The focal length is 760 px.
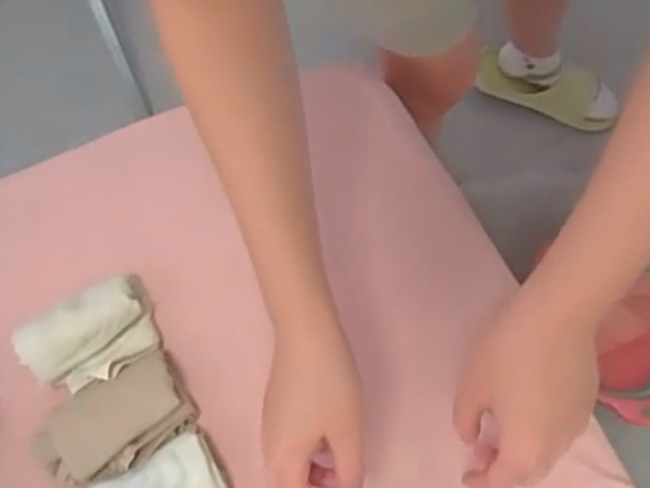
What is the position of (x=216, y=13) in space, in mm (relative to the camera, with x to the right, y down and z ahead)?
(-58, -124, 401)

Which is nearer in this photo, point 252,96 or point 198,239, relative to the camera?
point 252,96

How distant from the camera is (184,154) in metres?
0.749

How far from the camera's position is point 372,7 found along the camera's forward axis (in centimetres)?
72.3

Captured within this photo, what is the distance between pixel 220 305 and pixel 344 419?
32.1 centimetres

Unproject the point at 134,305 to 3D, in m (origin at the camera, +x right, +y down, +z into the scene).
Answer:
(-0.145, 0.045, 0.576)

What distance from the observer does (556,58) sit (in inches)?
48.41

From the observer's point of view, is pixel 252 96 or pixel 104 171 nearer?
pixel 252 96

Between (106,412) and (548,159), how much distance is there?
1177 mm

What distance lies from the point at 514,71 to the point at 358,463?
932 millimetres

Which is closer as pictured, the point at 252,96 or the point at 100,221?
the point at 252,96

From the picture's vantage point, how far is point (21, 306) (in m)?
0.644

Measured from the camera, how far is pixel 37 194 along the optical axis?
2.201ft

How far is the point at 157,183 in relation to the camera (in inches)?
28.87

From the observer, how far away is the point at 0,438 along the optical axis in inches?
23.70

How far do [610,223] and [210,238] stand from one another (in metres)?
0.453

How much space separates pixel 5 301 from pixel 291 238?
0.325m

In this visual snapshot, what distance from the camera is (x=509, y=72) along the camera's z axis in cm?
123.7

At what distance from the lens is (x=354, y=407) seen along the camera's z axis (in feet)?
1.471

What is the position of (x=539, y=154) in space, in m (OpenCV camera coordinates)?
(0.432, -0.183, 1.520)
